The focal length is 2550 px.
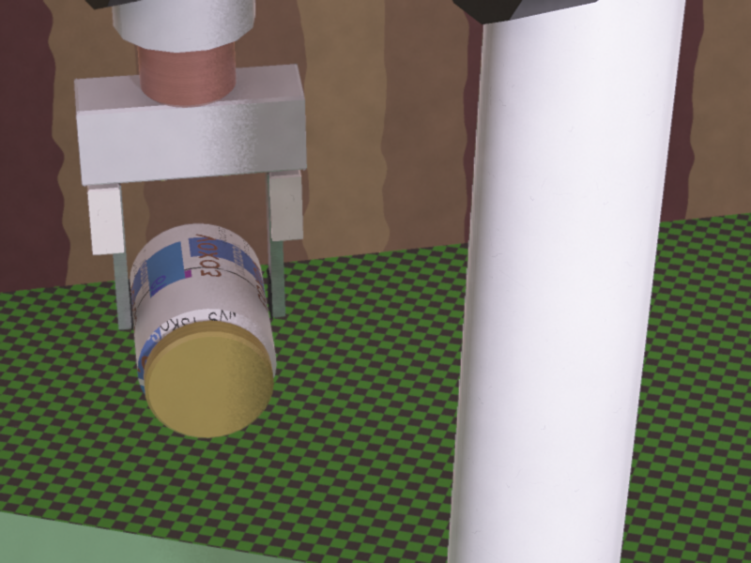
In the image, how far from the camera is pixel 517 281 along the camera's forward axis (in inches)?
39.61

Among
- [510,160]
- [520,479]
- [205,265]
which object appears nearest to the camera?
[510,160]

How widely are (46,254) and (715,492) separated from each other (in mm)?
991

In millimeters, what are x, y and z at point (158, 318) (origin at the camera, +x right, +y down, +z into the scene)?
(-121, 21, 1417)

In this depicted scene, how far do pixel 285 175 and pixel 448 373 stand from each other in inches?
74.85

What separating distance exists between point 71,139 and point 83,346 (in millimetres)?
278

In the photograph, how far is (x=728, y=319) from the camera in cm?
340.5

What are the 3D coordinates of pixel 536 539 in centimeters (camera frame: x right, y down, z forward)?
(6.8, 10.8, 107.2)

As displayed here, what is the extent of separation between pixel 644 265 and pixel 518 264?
0.05m

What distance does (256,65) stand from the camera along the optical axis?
11.128ft

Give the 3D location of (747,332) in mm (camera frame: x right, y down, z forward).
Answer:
(493, 68, 3374)

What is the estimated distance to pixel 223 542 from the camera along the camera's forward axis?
2.96 metres

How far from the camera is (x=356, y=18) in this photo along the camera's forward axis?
11.120 ft

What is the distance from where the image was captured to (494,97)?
3.203 feet

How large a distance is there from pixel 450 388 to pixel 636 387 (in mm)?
2198

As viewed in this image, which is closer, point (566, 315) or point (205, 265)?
point (566, 315)

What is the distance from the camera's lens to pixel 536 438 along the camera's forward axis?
104.4 cm

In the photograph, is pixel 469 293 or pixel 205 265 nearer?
pixel 469 293

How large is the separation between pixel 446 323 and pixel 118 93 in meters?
2.05

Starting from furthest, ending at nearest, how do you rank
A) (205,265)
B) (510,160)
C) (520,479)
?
(205,265) → (520,479) → (510,160)

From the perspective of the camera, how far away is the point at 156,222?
347.4 centimetres

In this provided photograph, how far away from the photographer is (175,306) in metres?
1.42
